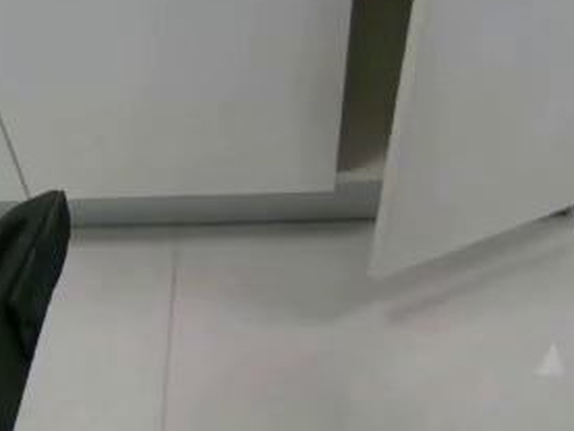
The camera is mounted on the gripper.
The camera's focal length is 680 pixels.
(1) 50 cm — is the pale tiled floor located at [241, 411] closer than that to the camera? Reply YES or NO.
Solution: NO
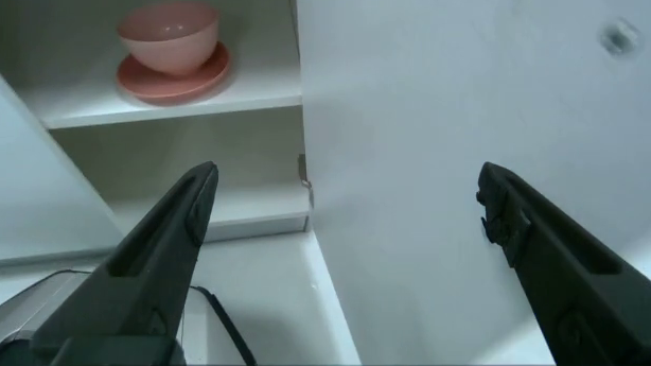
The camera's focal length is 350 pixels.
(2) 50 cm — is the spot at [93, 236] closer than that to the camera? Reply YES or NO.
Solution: NO
